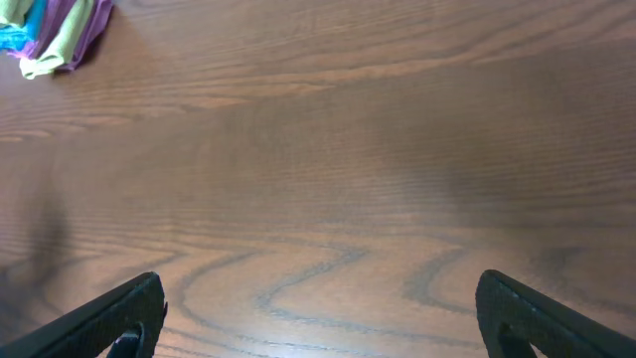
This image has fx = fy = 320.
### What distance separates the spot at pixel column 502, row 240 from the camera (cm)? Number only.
25.4

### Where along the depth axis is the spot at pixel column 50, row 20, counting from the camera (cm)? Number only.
47.9

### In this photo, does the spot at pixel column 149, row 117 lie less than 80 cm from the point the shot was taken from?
Yes

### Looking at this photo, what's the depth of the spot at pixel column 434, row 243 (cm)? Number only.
26.8

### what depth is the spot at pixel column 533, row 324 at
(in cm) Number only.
7.1

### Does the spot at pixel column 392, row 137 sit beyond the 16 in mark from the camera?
No

